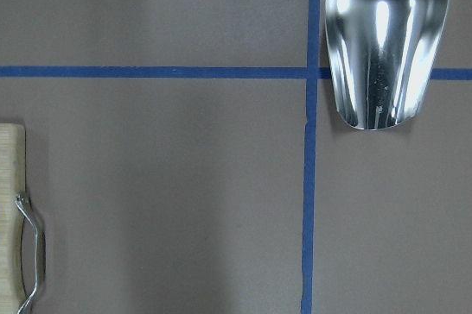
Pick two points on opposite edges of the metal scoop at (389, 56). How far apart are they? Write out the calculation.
True size: about 8.4 cm
Edge pixels: (328, 56), (435, 56)
Size in pixels = 435 - 328 = 107 px
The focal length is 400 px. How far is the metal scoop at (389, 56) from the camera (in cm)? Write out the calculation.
Distance from the camera = focal length * true size / size in pixels = 400 * 8.4 / 107 = 31.4 cm
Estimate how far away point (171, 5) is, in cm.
35.7
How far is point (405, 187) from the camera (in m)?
0.358
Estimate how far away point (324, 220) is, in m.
0.361
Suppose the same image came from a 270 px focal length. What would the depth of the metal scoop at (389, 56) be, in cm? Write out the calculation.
Distance from the camera = focal length * true size / size in pixels = 270 * 8.4 / 107 = 21.2 cm
